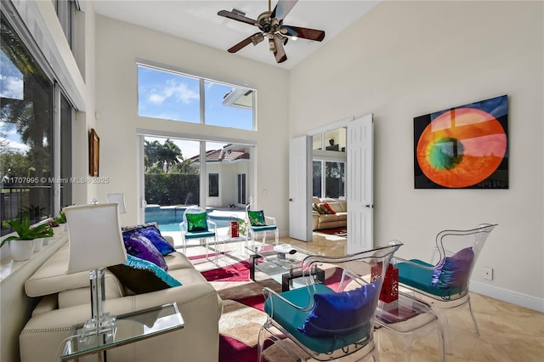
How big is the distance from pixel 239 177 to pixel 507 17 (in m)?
4.87

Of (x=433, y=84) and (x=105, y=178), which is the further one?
(x=105, y=178)

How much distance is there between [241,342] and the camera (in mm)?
2055

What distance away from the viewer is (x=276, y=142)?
6.15m

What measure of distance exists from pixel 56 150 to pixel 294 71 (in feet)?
16.5

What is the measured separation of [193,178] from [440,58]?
4493 mm

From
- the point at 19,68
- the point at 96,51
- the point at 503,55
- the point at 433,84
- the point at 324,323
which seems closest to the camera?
the point at 324,323

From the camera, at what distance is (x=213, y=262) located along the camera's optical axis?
4.19m

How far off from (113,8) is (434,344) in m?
5.94

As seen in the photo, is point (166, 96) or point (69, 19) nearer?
point (69, 19)

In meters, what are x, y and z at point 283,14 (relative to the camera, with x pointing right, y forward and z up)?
(0.13, 2.86, 1.83)

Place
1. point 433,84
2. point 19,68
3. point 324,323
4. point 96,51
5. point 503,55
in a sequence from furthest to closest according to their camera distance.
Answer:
1. point 96,51
2. point 433,84
3. point 503,55
4. point 19,68
5. point 324,323

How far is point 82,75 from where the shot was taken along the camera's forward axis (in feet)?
10.5

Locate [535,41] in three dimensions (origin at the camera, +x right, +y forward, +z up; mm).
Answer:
(2603, 2568, 1379)

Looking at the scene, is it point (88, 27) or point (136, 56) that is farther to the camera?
point (136, 56)

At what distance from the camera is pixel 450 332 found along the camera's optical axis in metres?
2.21

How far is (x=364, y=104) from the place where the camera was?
14.5 ft

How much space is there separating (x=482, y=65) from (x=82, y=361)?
14.1 ft

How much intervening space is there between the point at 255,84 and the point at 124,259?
5.32m

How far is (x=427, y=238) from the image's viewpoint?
3465mm

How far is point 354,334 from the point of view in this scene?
1335mm

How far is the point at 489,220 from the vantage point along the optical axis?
288 centimetres

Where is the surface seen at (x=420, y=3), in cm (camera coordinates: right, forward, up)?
(202, 355, 241)
